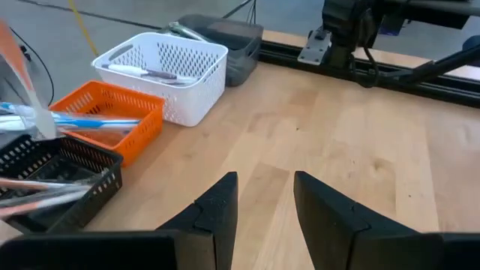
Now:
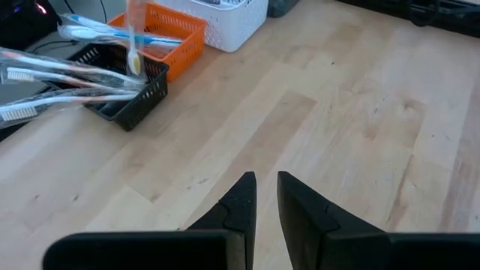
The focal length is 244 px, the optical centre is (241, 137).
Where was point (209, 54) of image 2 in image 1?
[170, 130]
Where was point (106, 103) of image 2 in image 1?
[42, 207]
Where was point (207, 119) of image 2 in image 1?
[173, 209]
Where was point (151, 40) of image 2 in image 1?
[102, 124]
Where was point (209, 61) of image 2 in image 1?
[170, 138]
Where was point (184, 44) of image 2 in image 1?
[141, 125]
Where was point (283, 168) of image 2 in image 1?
[268, 260]
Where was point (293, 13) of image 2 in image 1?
[250, 82]
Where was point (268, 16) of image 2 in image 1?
[227, 87]
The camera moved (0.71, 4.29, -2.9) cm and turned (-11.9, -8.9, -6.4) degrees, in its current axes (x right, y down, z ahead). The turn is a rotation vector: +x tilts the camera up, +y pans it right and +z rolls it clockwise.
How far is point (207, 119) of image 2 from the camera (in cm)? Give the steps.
In image 1: (173, 209)
Lens distortion: small
With the camera's turn undone = (173, 209) rotated by (11.9, 8.9, 6.4) degrees = (210, 150)
Shift in y = 150 - 119 = 31 px
Pixels from centre = 150 - 137 = 13 px
Depth = (focal length · move down - pixels from centre · move ahead) / shift = (244 · 4.29 - 13 · (-2.9)) / 31 = (1046.76 - (-37.7)) / 31 = 1084.46 / 31 = 35.0 cm
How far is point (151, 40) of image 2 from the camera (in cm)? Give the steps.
In image 1: (102, 124)
Lens distortion: small
With the camera's turn undone = (102, 124) rotated by (11.9, 8.9, 6.4) degrees = (149, 62)
Shift in y = 62 - 40 = 22 px
Pixels from centre = 62 - 137 = -75 px
Depth = (focal length · move down - pixels from centre · move ahead) / shift = (244 · 4.29 - (-75) · (-2.9)) / 22 = (1046.76 - 217.5) / 22 = 829.26 / 22 = 37.7 cm
